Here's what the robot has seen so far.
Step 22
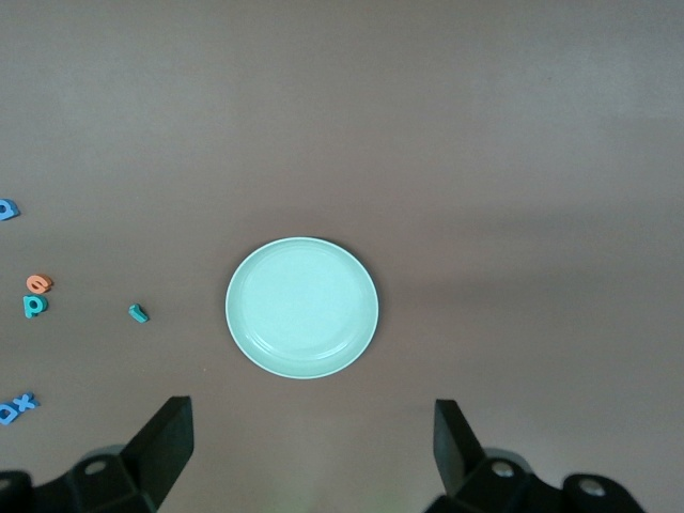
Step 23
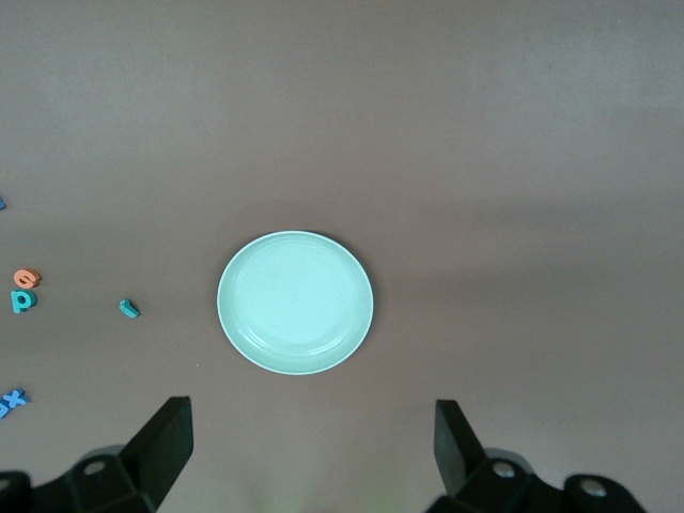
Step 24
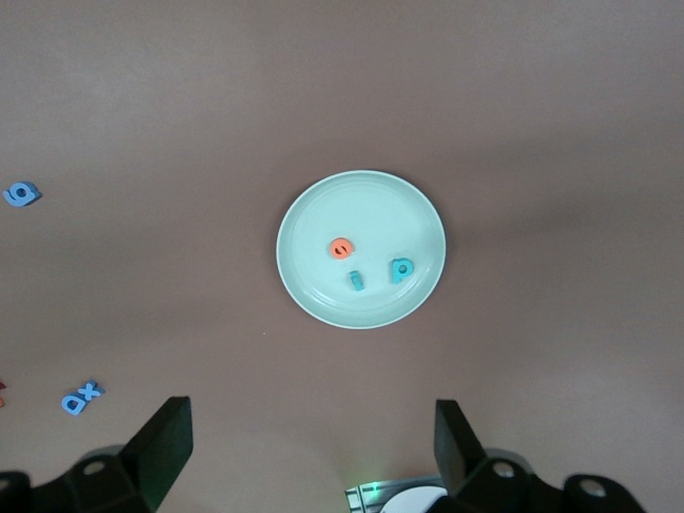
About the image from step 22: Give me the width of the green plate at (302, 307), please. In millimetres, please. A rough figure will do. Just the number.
199
